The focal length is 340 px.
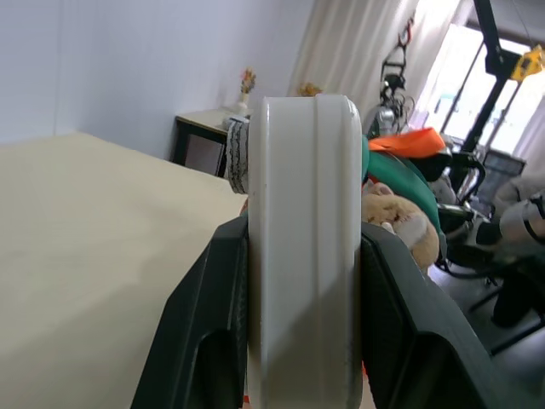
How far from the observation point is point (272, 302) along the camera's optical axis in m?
0.073

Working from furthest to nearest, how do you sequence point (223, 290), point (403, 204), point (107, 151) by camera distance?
point (107, 151) → point (403, 204) → point (223, 290)

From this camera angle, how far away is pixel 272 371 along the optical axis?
0.072 metres

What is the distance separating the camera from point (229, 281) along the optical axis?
0.063 metres

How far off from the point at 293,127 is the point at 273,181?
0.047 feet

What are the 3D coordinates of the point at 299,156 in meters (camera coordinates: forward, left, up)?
(0.078, -0.006, 0.012)

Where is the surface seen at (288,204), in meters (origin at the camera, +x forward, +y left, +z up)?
(0.076, -0.003, 0.000)

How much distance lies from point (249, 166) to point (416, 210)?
0.155 m

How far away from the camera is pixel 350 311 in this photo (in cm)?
7.2

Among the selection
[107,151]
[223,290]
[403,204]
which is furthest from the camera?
[107,151]

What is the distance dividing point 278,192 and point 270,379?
0.041 m

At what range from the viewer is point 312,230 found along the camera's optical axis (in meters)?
0.074

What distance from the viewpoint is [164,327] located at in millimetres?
60

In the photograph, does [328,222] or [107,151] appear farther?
[107,151]

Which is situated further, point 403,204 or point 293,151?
point 403,204

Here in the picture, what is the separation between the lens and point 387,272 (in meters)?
0.065

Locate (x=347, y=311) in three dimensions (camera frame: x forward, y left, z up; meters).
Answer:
(0.072, -0.016, -0.023)

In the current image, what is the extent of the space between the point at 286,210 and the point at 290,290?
0.057ft

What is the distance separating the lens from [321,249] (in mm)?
74

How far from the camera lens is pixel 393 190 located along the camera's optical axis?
23.4cm

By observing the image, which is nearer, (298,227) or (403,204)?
(298,227)

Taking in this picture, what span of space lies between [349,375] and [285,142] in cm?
5.4

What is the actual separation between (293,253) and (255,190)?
0.017m
